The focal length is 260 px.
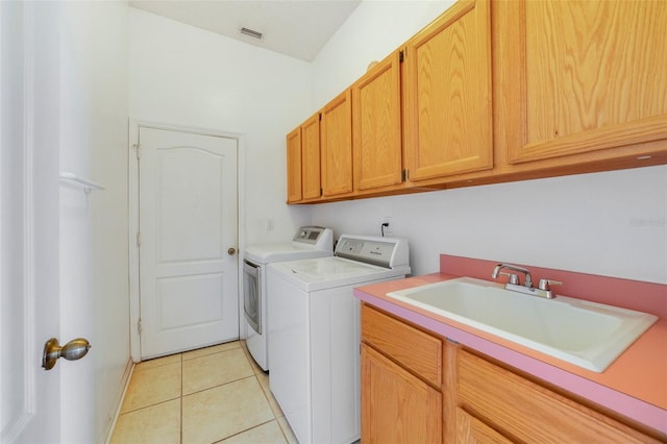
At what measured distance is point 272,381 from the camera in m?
1.82

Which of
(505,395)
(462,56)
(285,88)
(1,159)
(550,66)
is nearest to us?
(1,159)

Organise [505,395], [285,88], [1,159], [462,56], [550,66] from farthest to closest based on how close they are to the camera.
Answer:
[285,88], [462,56], [550,66], [505,395], [1,159]

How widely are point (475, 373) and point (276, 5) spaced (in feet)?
9.60

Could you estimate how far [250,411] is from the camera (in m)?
1.72

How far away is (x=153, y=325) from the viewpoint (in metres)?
2.36

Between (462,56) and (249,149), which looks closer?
(462,56)

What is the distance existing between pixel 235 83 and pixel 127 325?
247 cm

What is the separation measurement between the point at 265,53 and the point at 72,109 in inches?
90.8

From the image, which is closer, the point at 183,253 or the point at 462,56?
the point at 462,56

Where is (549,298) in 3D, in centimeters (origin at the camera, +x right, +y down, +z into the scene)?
(83, 30, 100)

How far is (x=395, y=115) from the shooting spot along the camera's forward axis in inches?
54.9

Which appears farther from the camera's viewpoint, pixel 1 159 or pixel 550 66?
pixel 550 66

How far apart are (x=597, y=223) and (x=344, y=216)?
1.75m

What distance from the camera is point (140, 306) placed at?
230 cm

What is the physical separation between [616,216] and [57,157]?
1729 millimetres

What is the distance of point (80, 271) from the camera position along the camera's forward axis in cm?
106

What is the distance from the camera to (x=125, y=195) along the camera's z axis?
84.9 inches

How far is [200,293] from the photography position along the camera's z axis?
2.53 m

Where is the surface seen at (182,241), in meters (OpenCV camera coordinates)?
(-1.44, 0.18, 2.47)

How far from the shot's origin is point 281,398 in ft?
5.46

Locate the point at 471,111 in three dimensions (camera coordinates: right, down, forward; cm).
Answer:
(56, -45, 105)

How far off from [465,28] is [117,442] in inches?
108
